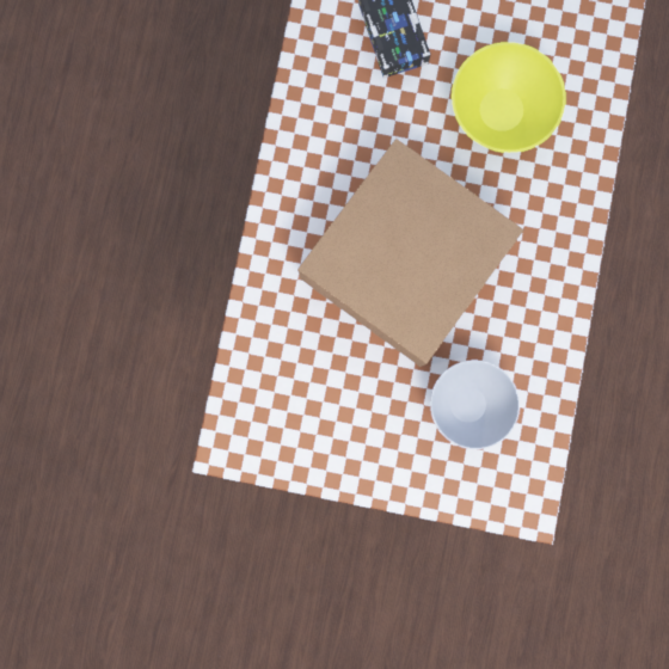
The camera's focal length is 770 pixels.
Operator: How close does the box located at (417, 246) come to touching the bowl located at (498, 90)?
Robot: roughly 7.7 centimetres
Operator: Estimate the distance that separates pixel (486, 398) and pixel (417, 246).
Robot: roughly 25.8 centimetres
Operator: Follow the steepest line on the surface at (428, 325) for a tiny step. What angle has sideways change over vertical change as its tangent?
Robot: roughly 90°
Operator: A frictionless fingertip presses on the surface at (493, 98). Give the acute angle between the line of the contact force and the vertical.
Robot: roughly 1°
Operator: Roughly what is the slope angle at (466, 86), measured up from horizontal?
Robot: roughly 47°
